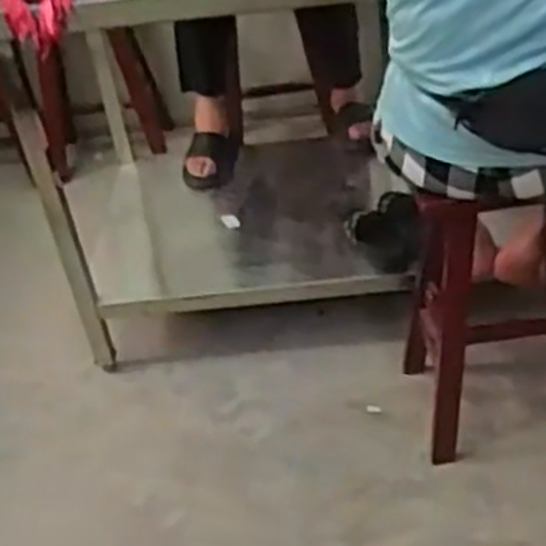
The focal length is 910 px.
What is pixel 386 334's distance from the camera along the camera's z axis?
2064 mm

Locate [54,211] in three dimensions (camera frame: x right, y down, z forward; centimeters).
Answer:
(-43.1, -11.5, 185.4)

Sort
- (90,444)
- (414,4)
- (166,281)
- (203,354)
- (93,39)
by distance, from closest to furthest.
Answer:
(414,4), (90,444), (203,354), (93,39), (166,281)

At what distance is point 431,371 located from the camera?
1846 mm

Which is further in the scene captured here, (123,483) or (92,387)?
(92,387)

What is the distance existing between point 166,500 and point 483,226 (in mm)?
827

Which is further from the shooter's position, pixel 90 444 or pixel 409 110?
pixel 90 444

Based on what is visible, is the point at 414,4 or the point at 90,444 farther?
the point at 90,444

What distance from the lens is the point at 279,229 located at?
2616mm

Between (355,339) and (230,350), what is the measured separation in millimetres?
292

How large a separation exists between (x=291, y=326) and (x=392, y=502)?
605 mm

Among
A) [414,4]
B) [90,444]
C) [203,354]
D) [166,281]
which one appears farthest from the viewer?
[166,281]

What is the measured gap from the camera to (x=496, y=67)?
1280mm

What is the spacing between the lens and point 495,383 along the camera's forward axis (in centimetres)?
192.2

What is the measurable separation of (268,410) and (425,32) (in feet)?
2.855

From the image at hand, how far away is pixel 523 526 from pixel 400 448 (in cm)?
29.5

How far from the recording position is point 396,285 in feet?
6.645

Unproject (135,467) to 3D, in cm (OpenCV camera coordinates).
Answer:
(-27.5, 39.1, 179.9)

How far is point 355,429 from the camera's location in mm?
1791

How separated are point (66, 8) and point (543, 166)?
32.93 inches

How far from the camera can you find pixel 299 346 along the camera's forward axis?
2.107 m

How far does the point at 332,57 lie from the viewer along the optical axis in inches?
98.00

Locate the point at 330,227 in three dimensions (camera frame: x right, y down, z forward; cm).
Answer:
(16.8, -12.4, 264.2)
